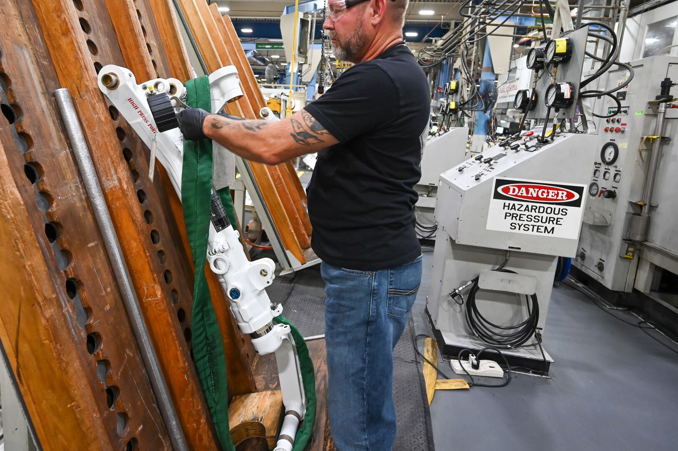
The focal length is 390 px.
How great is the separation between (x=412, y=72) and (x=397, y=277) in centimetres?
62

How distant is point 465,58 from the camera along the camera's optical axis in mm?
5073

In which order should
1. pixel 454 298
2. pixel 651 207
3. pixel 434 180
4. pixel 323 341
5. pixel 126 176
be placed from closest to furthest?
pixel 126 176
pixel 323 341
pixel 454 298
pixel 651 207
pixel 434 180

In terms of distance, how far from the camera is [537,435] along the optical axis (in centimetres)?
209

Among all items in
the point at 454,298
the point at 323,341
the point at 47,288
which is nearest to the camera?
the point at 47,288

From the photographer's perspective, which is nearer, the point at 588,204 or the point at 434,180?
the point at 588,204

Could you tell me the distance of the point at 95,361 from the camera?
894 millimetres

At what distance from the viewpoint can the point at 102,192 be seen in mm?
966

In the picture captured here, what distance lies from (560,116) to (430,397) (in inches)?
72.6

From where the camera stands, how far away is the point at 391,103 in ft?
3.42

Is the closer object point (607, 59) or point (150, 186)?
point (150, 186)

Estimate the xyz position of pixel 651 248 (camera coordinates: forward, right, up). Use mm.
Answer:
(3350, 2640, -185)

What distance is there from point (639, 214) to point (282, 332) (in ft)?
11.7

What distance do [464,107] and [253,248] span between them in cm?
362

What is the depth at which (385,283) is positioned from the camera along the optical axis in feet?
4.01

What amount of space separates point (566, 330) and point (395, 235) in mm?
2699

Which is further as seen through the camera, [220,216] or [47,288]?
[220,216]

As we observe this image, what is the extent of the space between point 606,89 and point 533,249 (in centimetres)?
252

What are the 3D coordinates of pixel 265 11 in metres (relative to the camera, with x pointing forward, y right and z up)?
(13.51, -2.65, 7.66)

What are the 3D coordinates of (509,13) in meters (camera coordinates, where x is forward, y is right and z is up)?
(6.27, 2.79, 3.50)

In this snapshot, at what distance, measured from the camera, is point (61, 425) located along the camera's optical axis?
0.82m

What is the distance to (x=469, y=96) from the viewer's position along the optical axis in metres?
5.61

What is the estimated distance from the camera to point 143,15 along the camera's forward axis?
1.25 meters
